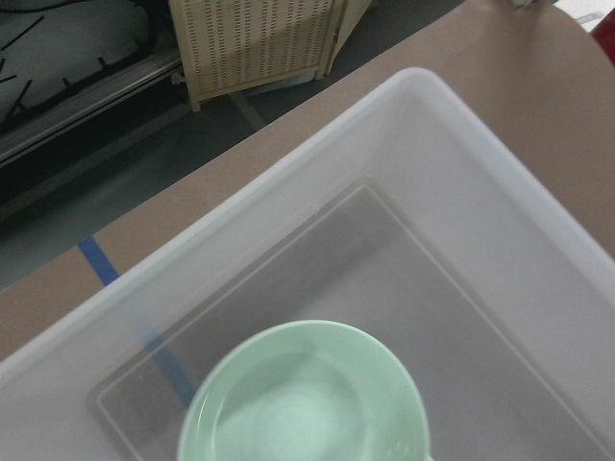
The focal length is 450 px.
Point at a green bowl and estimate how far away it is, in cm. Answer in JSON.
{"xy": [310, 389], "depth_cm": 26.2}
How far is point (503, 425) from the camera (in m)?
0.272
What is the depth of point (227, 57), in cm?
108.7
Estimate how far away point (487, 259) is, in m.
0.263
